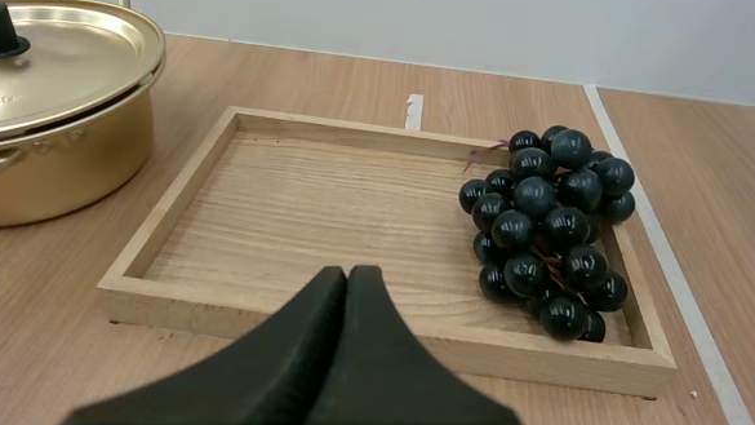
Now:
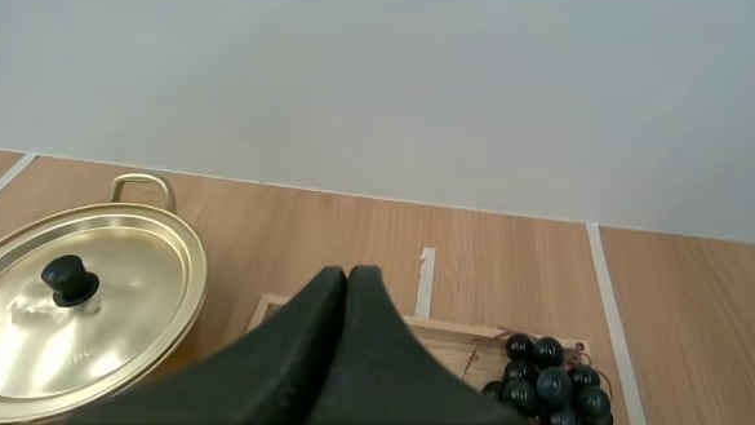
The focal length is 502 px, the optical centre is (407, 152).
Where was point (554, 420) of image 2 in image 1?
[571, 182]
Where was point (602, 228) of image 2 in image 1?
[600, 89]
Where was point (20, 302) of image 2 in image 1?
out of view
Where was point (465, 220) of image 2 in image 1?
[455, 77]
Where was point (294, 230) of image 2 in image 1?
[267, 76]
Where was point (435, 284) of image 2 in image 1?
[424, 122]
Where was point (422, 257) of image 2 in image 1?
[409, 101]
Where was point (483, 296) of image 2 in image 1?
[477, 132]
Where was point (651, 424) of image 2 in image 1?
[669, 236]
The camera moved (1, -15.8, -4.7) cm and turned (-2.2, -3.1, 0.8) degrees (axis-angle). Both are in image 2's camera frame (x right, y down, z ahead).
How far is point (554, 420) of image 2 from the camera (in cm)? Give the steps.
Same point in image 1: (571, 182)
Lens distortion: small
With the camera's turn undone = (571, 182) rotated by (2.2, 3.1, -0.8) degrees = (602, 161)
Shift in y = 161 − 420 = -259 px
Pixels from centre = 161 − 152 = 9 px
Depth = (focal length × move down − pixels from centre × move ahead) / shift = (502 × (-15.8) − 9 × (-4.7)) / (-259) = (-7931.6 − (-42.3)) / (-259) = -7889.3 / (-259) = 30.5 cm
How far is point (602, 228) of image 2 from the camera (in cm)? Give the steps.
Same point in image 1: (600, 89)
Lens distortion: small
With the camera's turn undone = (600, 89) rotated by (2.2, 3.1, -0.8) degrees = (632, 65)
Shift in y = 65 − 228 = -163 px
Pixels from centre = 65 − 152 = -87 px
Depth = (focal length × move down − pixels from centre × move ahead) / shift = (502 × (-15.8) − (-87) × (-4.7)) / (-163) = (-7931.6 − 408.9) / (-163) = -8340.5 / (-163) = 51.2 cm
